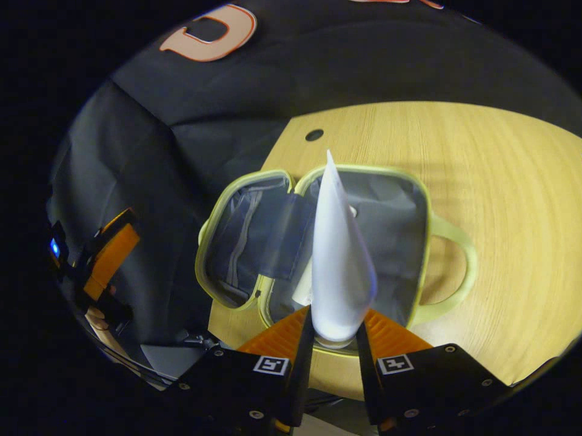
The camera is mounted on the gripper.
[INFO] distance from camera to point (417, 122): 12.9in
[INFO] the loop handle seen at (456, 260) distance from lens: 8.0in
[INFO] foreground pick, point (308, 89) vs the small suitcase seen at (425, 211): the small suitcase seen at (425, 211)
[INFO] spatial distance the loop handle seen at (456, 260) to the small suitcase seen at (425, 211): 4.2in
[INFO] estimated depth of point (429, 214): 7.8in
